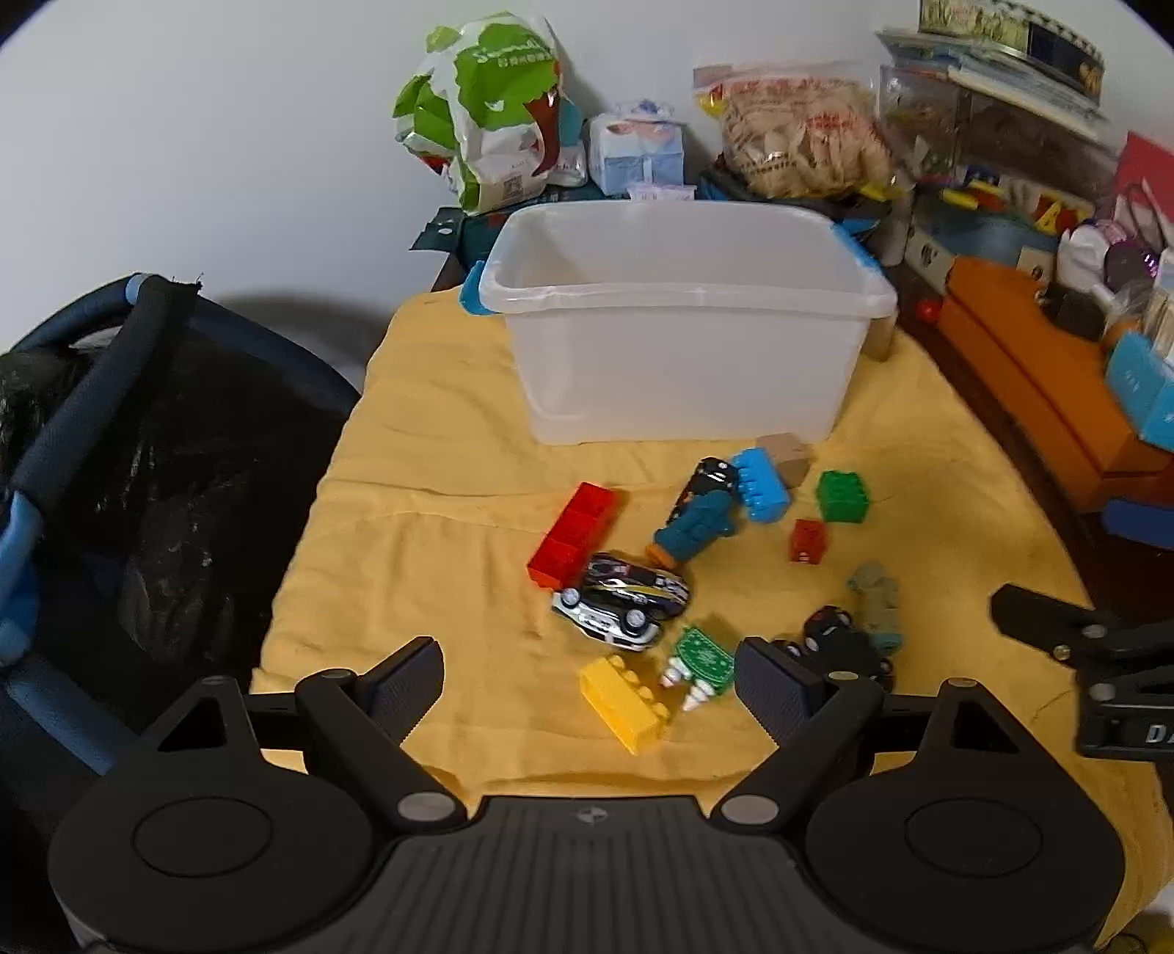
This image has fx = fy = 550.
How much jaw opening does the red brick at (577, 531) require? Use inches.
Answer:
1.3 inches
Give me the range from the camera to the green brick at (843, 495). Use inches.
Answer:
13.8 inches
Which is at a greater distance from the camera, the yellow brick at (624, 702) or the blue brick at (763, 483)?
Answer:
the blue brick
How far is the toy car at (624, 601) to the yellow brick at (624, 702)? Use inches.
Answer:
2.6 inches
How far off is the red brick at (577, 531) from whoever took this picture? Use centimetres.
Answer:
34.4 centimetres
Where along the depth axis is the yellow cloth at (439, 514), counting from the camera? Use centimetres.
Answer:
38.3 centimetres
